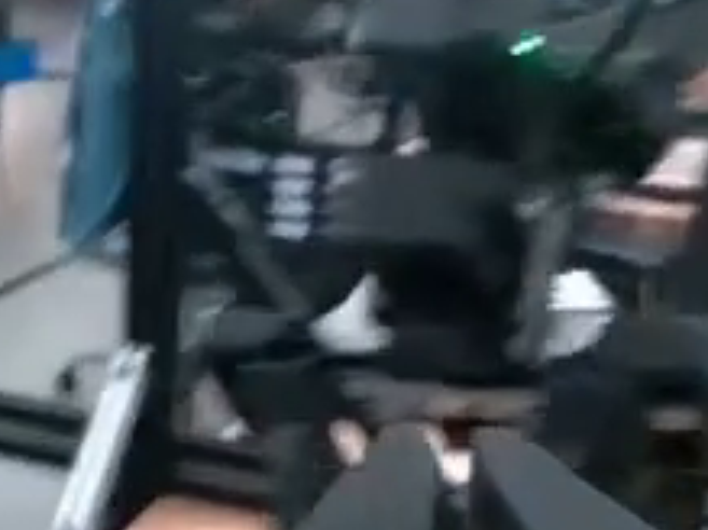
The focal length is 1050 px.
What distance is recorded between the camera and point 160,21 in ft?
2.178

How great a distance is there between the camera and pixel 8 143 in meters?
5.048

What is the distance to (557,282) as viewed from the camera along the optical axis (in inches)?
14.61

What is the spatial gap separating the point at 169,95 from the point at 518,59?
353mm

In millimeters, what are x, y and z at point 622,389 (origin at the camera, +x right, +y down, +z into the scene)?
(85, 40, 331)

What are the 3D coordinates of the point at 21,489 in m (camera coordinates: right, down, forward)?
(-0.723, 0.488, 2.263)

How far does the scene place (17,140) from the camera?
5131 millimetres

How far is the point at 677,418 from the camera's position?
33.9cm

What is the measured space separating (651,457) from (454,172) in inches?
4.56

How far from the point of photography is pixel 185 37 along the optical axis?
26.25 inches

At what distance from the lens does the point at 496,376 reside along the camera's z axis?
0.367 metres

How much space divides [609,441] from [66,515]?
0.444m

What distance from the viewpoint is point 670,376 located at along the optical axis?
1.075 feet

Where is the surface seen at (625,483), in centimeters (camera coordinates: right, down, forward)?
(9.0, 7.2, 34.4)

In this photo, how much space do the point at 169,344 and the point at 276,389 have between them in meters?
0.351

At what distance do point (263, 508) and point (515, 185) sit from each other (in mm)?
449

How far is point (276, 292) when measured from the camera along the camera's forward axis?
2.229 ft
